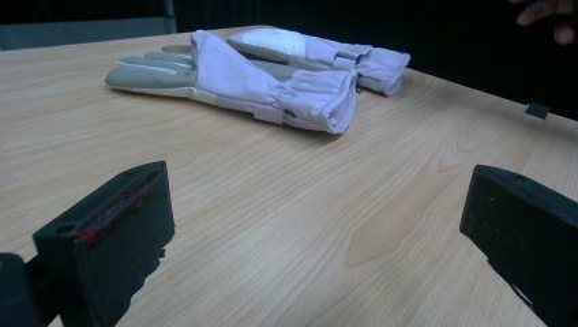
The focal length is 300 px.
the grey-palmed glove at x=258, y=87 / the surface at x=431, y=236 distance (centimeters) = 17.9
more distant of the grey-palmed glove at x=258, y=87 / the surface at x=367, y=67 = surface at x=367, y=67
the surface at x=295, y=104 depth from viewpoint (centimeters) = 24.3
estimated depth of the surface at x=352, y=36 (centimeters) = 57.9
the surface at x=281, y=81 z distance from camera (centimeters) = 28.0
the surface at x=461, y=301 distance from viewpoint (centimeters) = 14.4
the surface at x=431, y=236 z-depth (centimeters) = 17.8
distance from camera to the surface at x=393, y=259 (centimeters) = 16.1
